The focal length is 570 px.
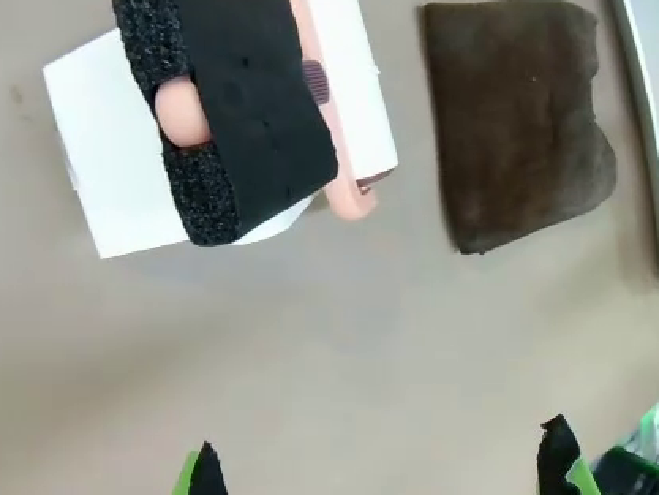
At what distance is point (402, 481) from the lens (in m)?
0.38

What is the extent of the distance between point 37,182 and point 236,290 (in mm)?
122

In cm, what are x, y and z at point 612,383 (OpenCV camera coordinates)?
(26.1, 12.4, 47.5)

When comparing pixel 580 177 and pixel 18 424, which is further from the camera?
pixel 580 177

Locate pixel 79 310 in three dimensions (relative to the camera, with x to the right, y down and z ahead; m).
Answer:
(-0.129, 0.032, 0.276)

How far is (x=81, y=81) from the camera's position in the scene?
0.808ft

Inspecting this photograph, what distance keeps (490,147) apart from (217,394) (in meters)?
0.23

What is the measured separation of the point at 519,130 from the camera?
1.234 ft

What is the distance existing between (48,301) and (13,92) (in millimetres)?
107

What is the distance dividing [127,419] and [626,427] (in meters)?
0.46

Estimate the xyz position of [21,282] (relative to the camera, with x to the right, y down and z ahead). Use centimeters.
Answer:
(-15.5, 1.7, 26.1)

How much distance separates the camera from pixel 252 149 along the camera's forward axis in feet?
0.55

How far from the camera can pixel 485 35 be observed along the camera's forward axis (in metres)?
0.36

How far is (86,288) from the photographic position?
0.906ft

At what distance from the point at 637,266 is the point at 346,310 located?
11.79 inches

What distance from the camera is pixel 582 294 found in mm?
439

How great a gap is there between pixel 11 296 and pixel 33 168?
65mm

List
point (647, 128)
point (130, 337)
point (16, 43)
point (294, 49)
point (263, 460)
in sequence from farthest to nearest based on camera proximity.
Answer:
point (647, 128), point (263, 460), point (130, 337), point (16, 43), point (294, 49)

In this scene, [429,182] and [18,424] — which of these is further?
[429,182]

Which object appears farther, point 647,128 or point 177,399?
point 647,128

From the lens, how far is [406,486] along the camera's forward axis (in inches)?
15.03

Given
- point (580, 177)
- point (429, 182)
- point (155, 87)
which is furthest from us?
point (580, 177)

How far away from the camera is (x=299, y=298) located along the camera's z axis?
330 mm
